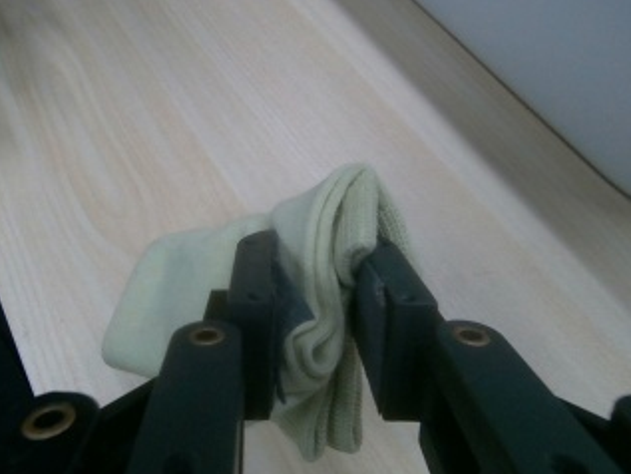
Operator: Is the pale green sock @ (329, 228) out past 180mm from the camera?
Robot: no
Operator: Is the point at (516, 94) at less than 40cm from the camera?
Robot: yes
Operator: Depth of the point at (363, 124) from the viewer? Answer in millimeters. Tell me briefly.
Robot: In camera coordinates, the point at (363, 124) has a depth of 197mm.
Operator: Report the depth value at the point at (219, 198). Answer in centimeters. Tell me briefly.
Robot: In camera coordinates, the point at (219, 198) has a depth of 18.8cm.
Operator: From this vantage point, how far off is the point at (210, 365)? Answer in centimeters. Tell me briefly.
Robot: The camera sees the point at (210, 365) at a depth of 6.1cm.
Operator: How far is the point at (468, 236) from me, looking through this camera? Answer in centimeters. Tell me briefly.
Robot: From the lens, the point at (468, 236) is about 17.7cm away.
